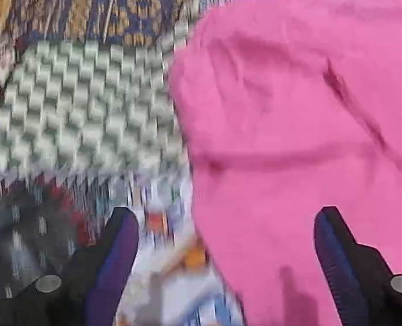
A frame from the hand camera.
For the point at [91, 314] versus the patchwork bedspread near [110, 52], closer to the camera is the point at [91, 314].
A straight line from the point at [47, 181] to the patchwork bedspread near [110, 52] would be 183 mm long.
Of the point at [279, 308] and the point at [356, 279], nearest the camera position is the point at [356, 279].
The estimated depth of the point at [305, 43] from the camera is 250 mm.
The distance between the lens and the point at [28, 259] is 221 mm.
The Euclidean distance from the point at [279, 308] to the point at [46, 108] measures 281 mm.
